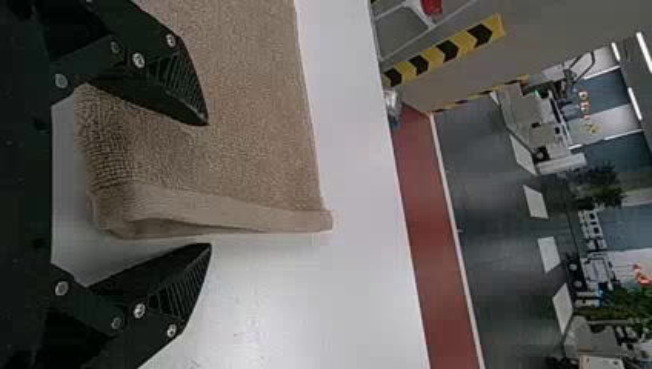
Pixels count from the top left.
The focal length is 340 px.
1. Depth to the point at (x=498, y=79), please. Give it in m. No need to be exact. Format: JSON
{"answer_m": 2.3}
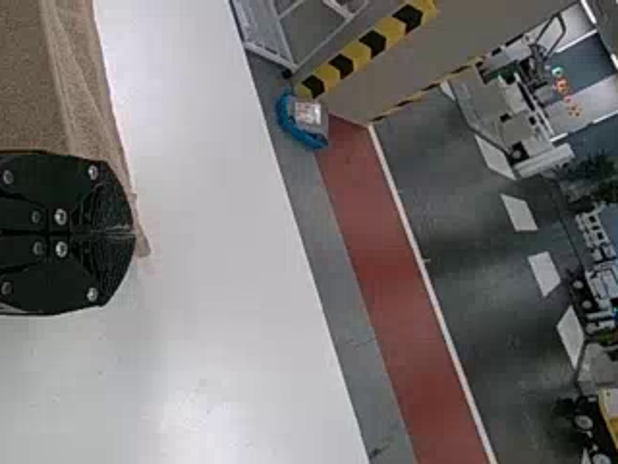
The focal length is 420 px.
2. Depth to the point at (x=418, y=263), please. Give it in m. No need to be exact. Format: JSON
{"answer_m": 2.9}
